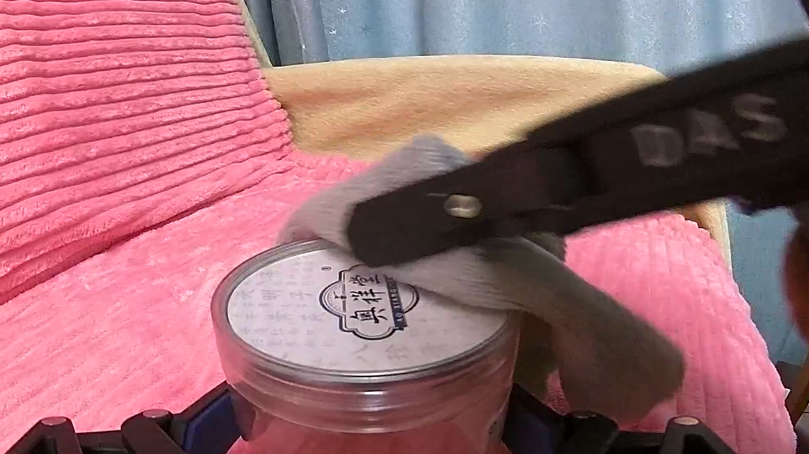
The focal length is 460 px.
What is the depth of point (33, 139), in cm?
29.9
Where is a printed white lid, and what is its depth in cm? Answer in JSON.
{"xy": [311, 308], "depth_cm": 11.2}
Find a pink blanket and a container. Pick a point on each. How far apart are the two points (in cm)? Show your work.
Pink blanket: at (70, 95), depth ≈ 33.4 cm
Container: at (371, 387), depth ≈ 9.1 cm
Offset in the image plane ≈ 33.5 cm
Depth offset = 33.4 - 9.1 = 24.3 cm
Total distance = √(offset in the image plane² + depth offset²) = √(33.5² + 24.3²) = 41.4 cm
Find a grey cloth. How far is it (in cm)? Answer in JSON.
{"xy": [616, 368], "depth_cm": 11.0}
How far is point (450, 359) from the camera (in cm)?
9.6
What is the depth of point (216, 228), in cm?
41.0
